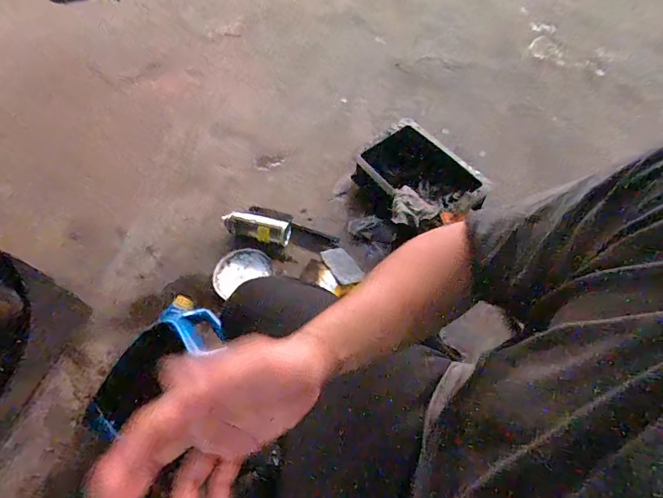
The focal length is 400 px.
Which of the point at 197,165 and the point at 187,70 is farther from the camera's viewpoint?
the point at 187,70

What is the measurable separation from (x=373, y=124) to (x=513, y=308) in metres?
1.170

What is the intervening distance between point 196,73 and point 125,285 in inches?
38.06

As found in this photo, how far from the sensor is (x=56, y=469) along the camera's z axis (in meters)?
0.784

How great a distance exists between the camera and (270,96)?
153.3cm

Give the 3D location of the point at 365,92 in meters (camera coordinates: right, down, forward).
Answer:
(0.112, -0.510, 1.300)

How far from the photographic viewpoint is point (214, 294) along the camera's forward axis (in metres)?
1.015

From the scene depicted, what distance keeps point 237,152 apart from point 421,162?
2.026ft

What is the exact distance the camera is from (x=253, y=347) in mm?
285

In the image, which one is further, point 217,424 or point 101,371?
point 101,371

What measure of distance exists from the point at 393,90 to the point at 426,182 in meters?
0.419

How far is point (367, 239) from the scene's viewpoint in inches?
41.78

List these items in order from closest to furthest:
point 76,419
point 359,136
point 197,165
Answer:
point 76,419, point 197,165, point 359,136

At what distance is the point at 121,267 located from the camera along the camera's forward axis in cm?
106.8

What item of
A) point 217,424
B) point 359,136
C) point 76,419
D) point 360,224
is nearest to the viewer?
point 217,424

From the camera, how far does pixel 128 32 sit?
1.472m

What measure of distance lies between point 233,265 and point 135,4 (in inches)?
43.61

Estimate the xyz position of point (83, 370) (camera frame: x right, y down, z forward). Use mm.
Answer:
(-558, 273, 894)

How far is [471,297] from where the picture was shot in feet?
1.157

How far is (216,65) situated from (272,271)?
991 mm

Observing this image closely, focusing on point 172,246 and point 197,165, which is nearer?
point 172,246

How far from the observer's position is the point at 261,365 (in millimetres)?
285

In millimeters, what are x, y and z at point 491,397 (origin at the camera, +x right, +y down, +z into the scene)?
(135, 125, 336)
